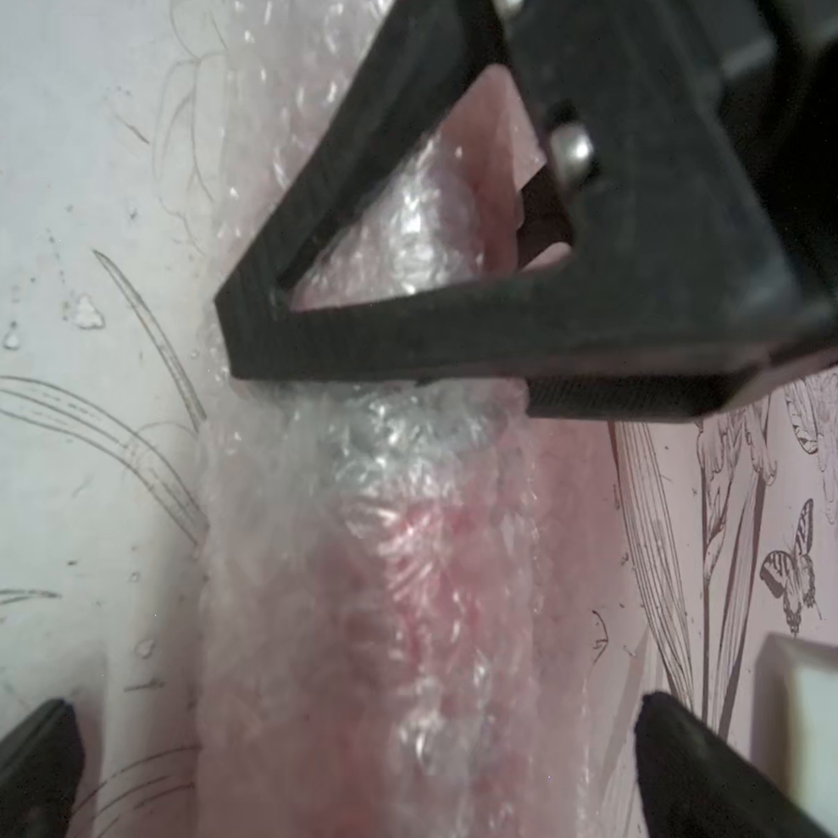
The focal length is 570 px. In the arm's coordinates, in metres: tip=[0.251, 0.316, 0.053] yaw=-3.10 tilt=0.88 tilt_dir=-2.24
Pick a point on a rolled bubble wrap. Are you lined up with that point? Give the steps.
Rolled bubble wrap: pixel (376, 657)
Going straight down, the gripper lands at: (361, 733)
Gap right in the image ~ -0.001 m
Gap up in the image ~ 0.012 m
Image right, in the arm's axes = (cos(yaw), sin(yaw)) = (cos(-3.10), sin(-3.10)) = (-0.999, -0.042)
Image up, in the arm's axes = (-sin(yaw), cos(yaw)) = (0.042, -0.999)
Move = gap right * image right + gap up * image up = -0.001 * (-0.999, -0.042) + 0.012 * (0.042, -0.999) = (0.002, -0.012) m
Target = tip + move = (0.251, 0.316) + (0.002, -0.012) = (0.253, 0.304) m
Distance to move = sqrt(0.002**2 + (-0.012)**2) = 0.012 m
Lined up (within 0.02 m)? 0.012 < 0.02, so yes
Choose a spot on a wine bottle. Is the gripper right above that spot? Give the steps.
Wine bottle: pixel (402, 559)
Going straight down, the gripper lands at: (361, 733)
Gap right in the image ~ 0.001 m
Gap up in the image ~ 0.026 m
Image right, in the arm's axes = (cos(yaw), sin(yaw)) = (cos(-3.10), sin(-3.10)) = (-0.999, -0.042)
Image up, in the arm's axes = (-sin(yaw), cos(yaw)) = (0.042, -0.999)
Move = gap right * image right + gap up * image up = 0.001 * (-0.999, -0.042) + 0.026 * (0.042, -0.999) = (0.000, -0.026) m
Target = tip + move = (0.251, 0.316) + (0.000, -0.026) = (0.251, 0.290) m
Distance to move = sqrt(0.000**2 + (-0.026)**2) = 0.026 m
Lined up (within 0.02 m)? 0.026 >= 0.02, so no
